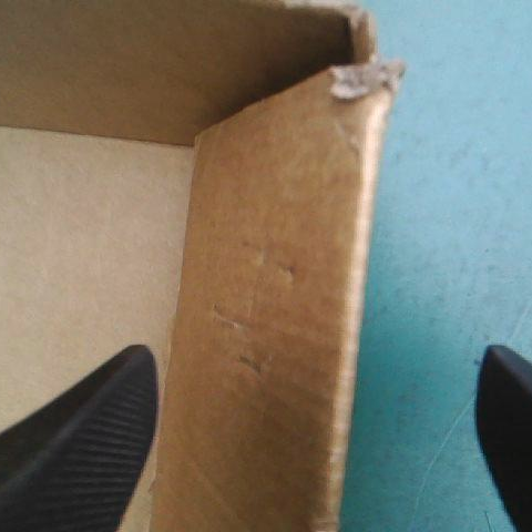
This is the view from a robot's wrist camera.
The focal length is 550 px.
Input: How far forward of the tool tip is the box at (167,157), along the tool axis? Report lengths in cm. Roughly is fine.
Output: About 11 centimeters.
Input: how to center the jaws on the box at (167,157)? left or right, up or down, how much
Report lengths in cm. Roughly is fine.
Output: Left: 6 centimeters and up: 3 centimeters.
